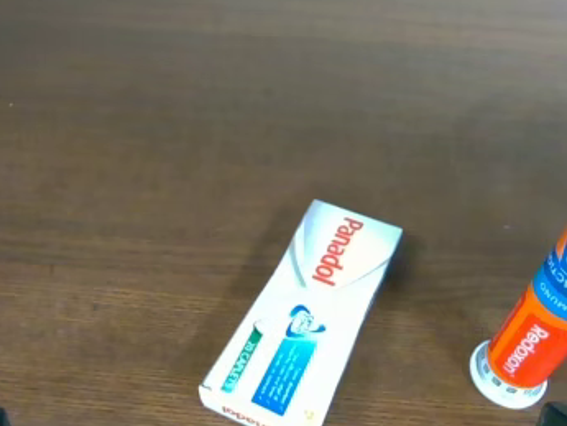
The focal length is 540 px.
Find the depth of pixel (244, 150). In mm, please. Answer: 362
Judging from the image, how far is pixel (428, 38) from pixel (531, 229) in mm? Answer: 231
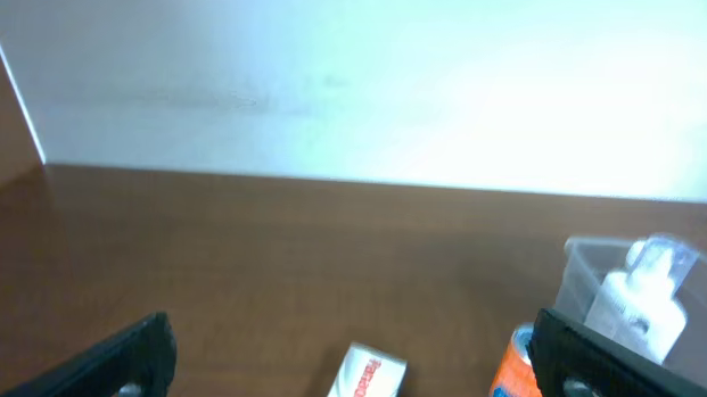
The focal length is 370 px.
Find the depth of pixel (293, 92). In mm, please. Answer: 591
Judging from the image, how far is pixel (55, 58) from pixel (615, 76) in mm? Answer: 873
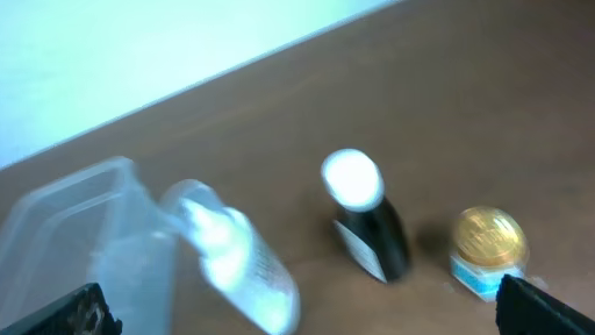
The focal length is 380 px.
Find the depth of pixel (589, 95). In mm, please. Answer: 343
Judging from the image, how far is pixel (172, 292) from pixel (382, 68) in mm? Answer: 357
